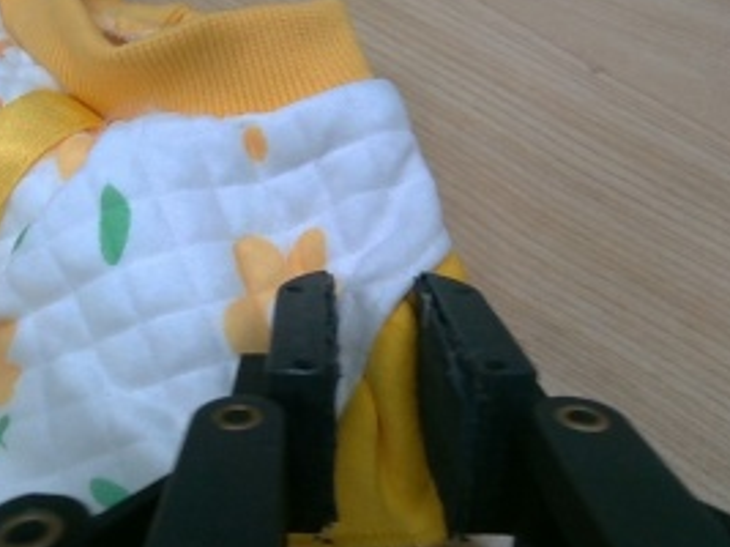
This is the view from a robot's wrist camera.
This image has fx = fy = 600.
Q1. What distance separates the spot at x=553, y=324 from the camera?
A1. Approx. 119 millimetres

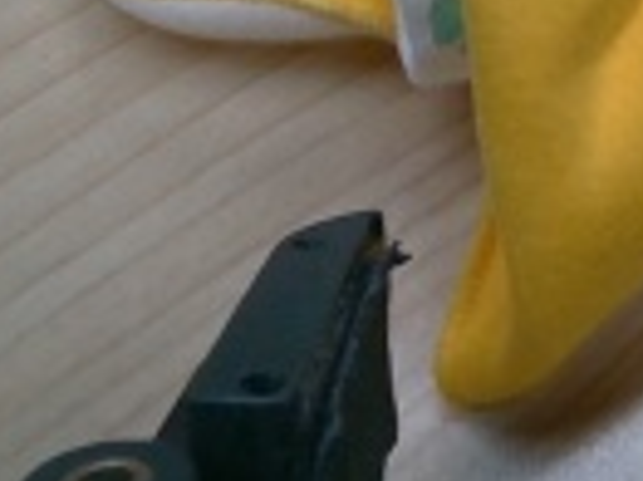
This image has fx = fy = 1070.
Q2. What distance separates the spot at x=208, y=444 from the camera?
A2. Approx. 74 millimetres

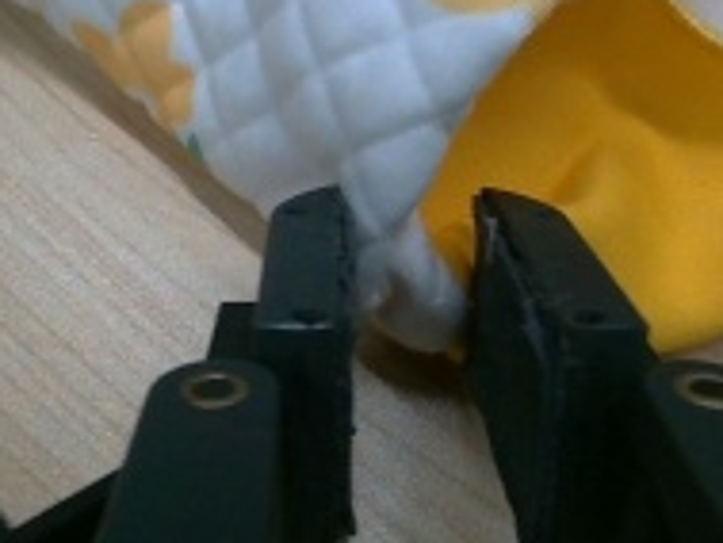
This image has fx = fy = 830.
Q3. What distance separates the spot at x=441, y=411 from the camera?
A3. Approx. 113 millimetres

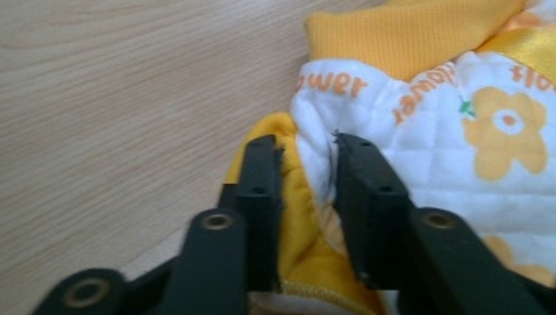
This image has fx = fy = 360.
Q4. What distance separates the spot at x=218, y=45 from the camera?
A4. Approx. 139 millimetres

